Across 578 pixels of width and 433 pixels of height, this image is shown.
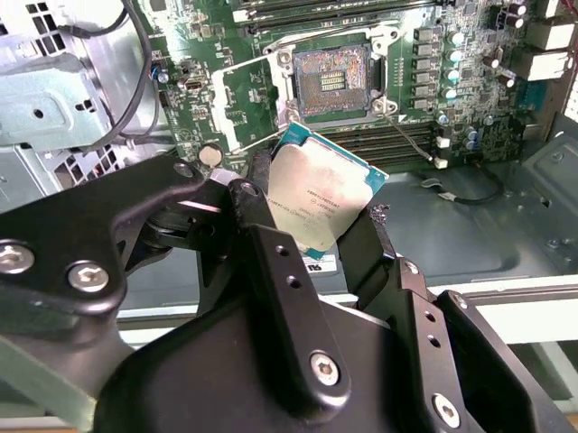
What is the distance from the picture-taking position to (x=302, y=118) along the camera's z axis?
0.990ft

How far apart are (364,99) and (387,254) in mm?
201

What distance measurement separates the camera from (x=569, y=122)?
25.3 cm

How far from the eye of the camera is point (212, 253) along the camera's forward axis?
0.370 feet

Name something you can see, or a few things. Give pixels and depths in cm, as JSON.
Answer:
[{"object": "small flat square cpu", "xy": [318, 193], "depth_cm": 14.5}, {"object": "green motherboard", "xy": [470, 73], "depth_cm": 27.8}]

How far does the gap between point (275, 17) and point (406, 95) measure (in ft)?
0.391

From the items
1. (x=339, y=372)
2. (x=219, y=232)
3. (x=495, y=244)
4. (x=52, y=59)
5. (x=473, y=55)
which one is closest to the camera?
(x=339, y=372)

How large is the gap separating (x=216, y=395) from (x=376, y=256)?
81 mm

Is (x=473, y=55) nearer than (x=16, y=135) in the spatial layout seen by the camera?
No

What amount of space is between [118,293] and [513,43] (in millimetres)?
316

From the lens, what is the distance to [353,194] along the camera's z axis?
0.144 metres

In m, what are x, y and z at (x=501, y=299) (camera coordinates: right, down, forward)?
(0.127, 0.050, 0.210)

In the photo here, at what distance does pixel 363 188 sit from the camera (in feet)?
0.470

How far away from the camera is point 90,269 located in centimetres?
6.4

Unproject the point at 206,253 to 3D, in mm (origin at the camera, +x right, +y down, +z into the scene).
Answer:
(-26, 12, 113)

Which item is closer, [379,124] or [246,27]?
[246,27]

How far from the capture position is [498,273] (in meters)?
0.225

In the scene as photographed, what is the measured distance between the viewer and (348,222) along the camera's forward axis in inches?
5.87
